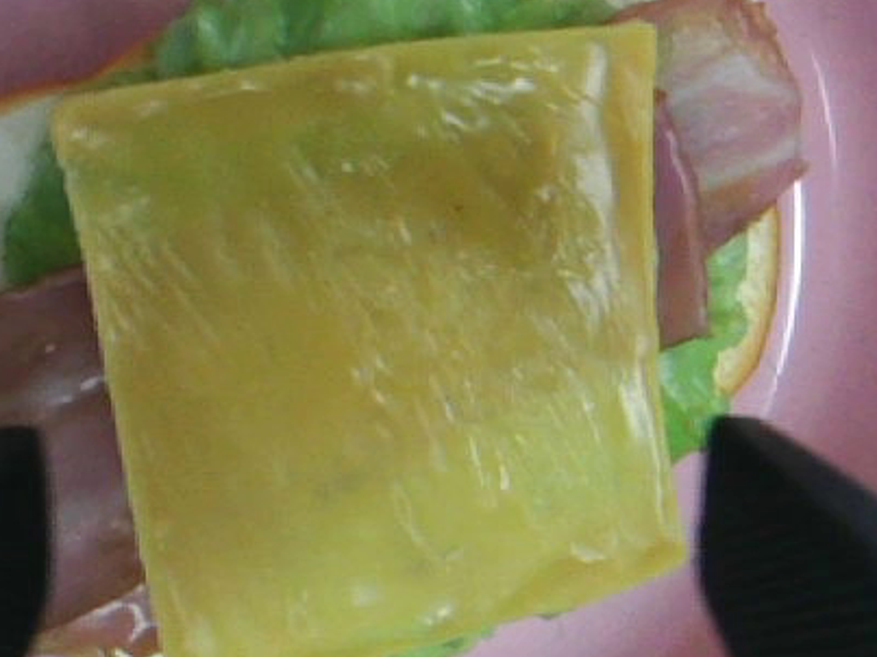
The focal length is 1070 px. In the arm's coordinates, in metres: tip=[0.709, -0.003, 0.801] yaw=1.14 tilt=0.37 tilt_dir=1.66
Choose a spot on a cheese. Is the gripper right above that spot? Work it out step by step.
Cheese: at (357, 360)
Going straight down, the gripper lands at: (338, 456)
Offset right in the picture ≈ 0.004 m
Offset up in the picture ≈ 0.012 m
Picture right, in the arm's axes = (cos(yaw), sin(yaw)) = (cos(1.14), sin(1.14)) = (0.418, 0.909)
Picture up, in the arm's axes = (-sin(yaw), cos(yaw)) = (-0.909, 0.418)
Move = offset right × picture right + offset up × picture up = 0.004 × (0.418, 0.909) + 0.012 × (-0.909, 0.418) = (-0.009, 0.009) m
Goal = tip + move = (0.709, -0.003) + (-0.009, 0.009) = (0.700, 0.006) m
Length of the move = √((-0.009)² + 0.009²) = 0.013 m
Lined up (within 0.02 m)? 0.013 < 0.02, so yes
